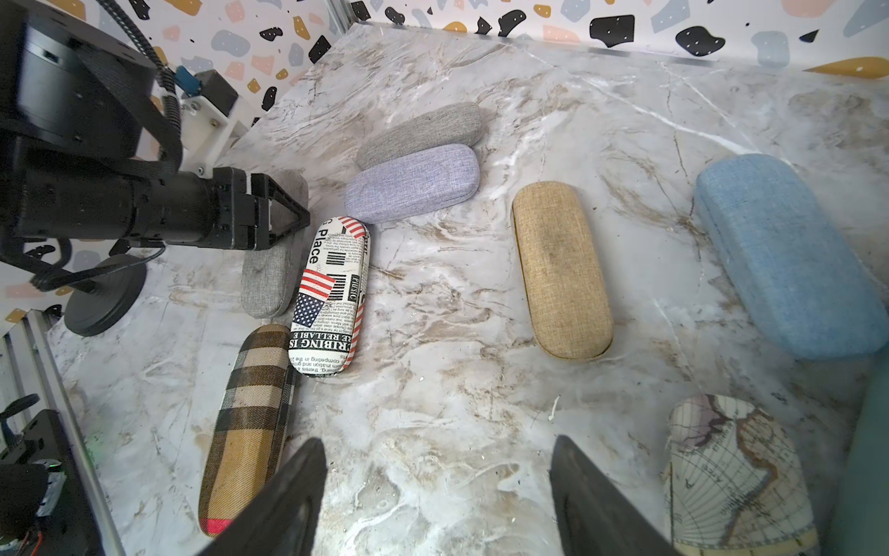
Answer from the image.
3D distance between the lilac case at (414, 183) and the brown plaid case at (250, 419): 257 mm
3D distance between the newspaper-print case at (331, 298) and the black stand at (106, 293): 368 mm
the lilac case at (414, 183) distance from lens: 341 mm
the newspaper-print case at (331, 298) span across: 65 mm
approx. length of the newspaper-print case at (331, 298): 156 mm
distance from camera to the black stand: 424 mm
